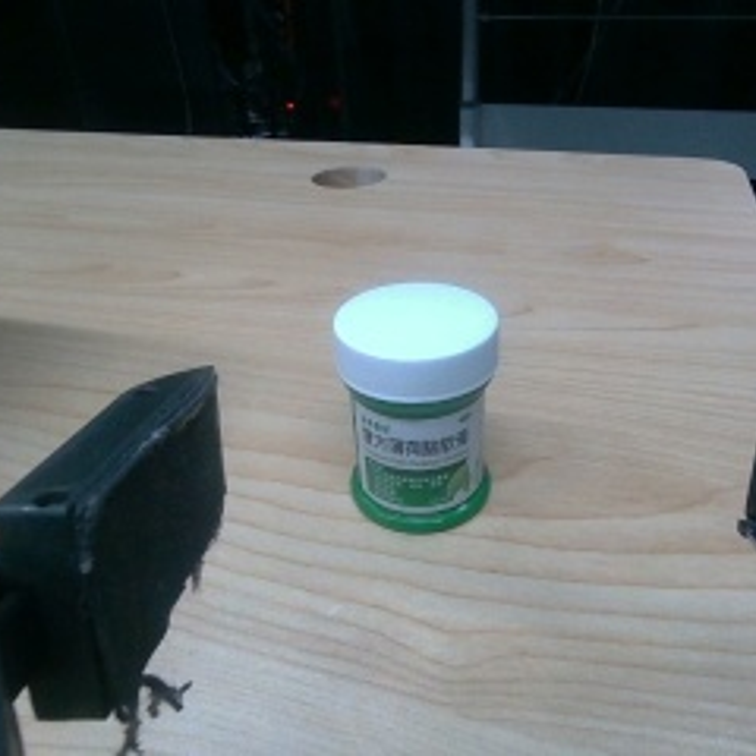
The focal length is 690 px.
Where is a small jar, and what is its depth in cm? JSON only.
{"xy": [417, 329], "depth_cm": 16.5}
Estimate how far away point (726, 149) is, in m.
1.528
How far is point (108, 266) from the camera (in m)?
0.340
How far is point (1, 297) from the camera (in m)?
0.313
